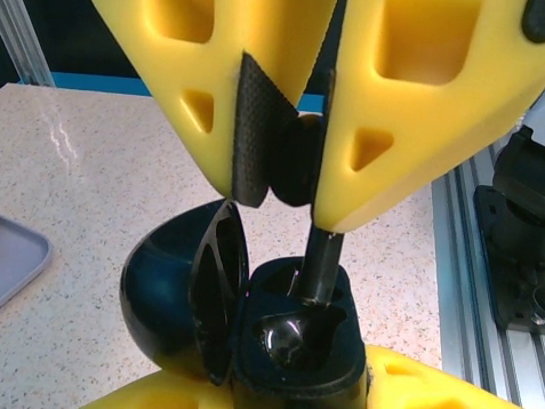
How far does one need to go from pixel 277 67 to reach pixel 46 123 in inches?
27.69

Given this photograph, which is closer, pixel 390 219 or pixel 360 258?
pixel 360 258

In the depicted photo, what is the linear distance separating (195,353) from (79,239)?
0.479 metres

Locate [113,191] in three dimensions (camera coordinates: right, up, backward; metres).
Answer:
(-0.195, 0.016, -0.557)

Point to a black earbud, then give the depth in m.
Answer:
(319, 258), 0.072 m

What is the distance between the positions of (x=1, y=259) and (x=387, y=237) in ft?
1.344

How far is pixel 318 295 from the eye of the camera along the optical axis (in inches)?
2.78

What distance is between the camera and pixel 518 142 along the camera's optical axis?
0.366m

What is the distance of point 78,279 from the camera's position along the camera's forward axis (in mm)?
456

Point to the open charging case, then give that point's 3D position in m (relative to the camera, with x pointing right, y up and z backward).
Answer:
(290,336), at (0.003, -0.020, -0.068)

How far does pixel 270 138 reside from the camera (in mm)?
73

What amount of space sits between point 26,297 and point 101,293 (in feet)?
0.234

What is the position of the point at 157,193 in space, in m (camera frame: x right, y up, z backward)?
(-0.140, 0.013, -0.552)

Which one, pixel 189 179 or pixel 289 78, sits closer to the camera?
pixel 289 78

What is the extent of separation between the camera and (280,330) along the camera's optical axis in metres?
0.068

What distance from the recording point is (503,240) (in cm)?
43.6

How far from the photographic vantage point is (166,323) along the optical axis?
0.063 metres

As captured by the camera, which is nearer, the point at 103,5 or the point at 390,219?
the point at 103,5

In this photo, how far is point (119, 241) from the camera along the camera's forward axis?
1.618 ft
